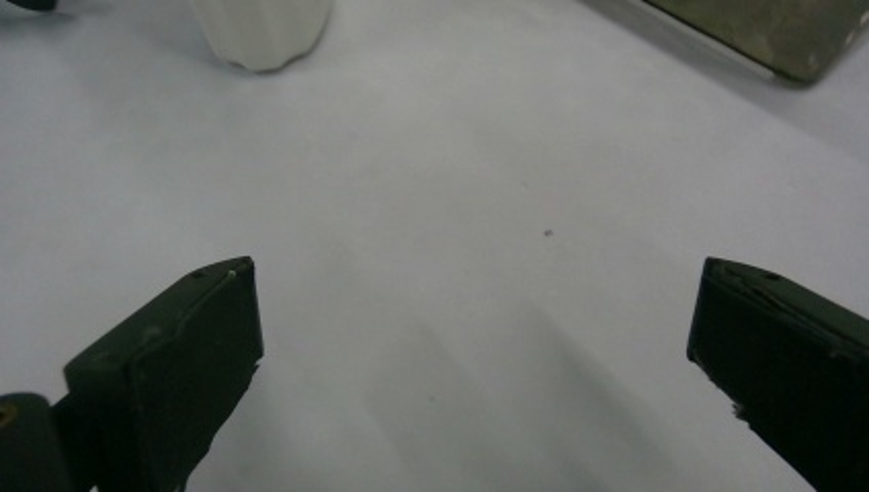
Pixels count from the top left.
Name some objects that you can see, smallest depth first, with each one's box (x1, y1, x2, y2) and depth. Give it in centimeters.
- black object: [0, 258, 262, 492]; 6.4 cm
- black object: [689, 258, 869, 492]; 7.2 cm

